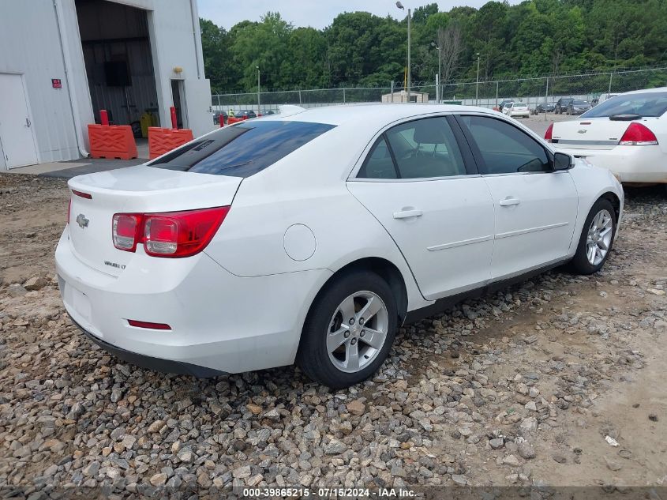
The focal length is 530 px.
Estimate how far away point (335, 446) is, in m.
2.66
